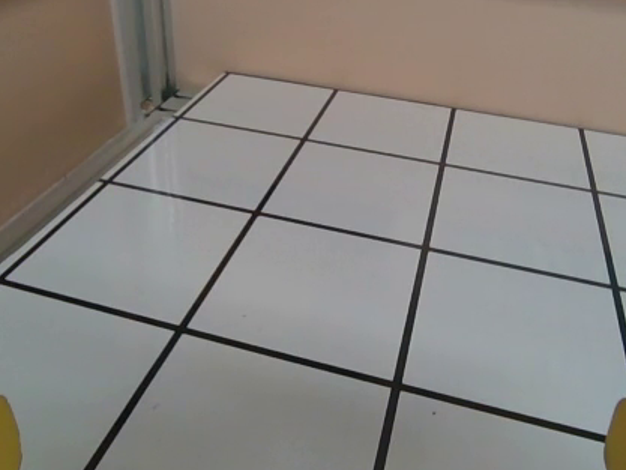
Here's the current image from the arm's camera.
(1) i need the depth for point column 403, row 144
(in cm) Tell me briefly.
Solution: The distance from the camera to point column 403, row 144 is 43.1 centimeters.
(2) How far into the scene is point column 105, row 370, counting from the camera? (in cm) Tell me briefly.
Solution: The distance from the camera to point column 105, row 370 is 25.2 centimeters.
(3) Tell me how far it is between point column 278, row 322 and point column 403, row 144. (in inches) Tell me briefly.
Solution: Point column 278, row 322 and point column 403, row 144 sit about 7.9 inches from each other.
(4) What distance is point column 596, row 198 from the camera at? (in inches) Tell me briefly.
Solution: Point column 596, row 198 sits 15.1 inches from the camera.
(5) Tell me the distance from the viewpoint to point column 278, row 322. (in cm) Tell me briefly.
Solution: Measured from the camera, point column 278, row 322 is 28.1 centimeters away.
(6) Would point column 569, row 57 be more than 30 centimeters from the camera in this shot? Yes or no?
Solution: Yes.
